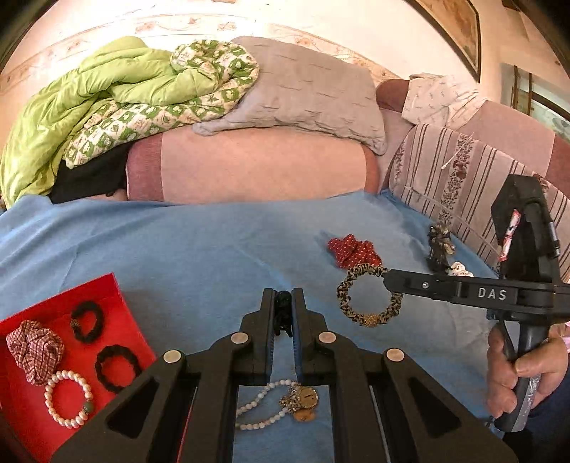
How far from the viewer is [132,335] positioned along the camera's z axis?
0.603ft

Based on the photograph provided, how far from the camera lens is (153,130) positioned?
1.325 feet

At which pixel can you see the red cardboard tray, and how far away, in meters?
(103, 289), 0.203 meters

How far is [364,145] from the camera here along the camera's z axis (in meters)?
0.703

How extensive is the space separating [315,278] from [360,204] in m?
0.391

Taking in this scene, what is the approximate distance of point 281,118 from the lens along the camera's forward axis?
1.681ft

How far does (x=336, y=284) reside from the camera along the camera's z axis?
32.7 centimetres

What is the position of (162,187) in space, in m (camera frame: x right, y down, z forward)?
(-0.286, -0.120, 0.451)

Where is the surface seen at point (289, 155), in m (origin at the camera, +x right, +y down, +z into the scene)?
(0.017, -0.226, 0.565)

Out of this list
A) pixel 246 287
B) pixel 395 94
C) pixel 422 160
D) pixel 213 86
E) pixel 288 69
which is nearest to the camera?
pixel 246 287

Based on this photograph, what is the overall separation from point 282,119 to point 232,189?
0.750 ft

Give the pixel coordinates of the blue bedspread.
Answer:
(178,242)

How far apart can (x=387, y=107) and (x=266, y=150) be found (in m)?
0.659

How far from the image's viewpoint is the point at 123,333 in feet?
0.594

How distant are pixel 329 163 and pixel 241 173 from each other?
0.275m

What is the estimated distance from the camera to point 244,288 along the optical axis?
0.950ft

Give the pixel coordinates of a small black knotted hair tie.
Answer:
(284,312)

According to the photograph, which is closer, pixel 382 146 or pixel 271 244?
pixel 271 244

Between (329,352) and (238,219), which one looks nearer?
(329,352)

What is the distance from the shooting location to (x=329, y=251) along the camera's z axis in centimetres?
39.9
